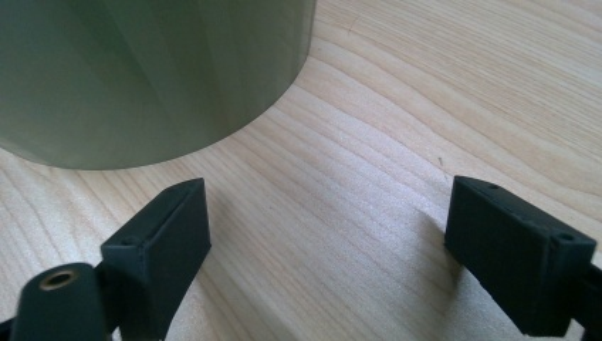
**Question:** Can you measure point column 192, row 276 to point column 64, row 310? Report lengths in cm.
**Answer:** about 2.9 cm

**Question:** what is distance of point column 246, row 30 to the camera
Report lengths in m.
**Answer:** about 0.090 m

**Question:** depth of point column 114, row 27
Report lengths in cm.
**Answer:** about 6.8 cm

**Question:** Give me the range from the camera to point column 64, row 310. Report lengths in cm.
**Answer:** about 4.8 cm

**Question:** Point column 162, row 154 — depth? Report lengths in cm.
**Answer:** about 11.3 cm

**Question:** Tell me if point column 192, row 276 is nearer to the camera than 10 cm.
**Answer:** yes

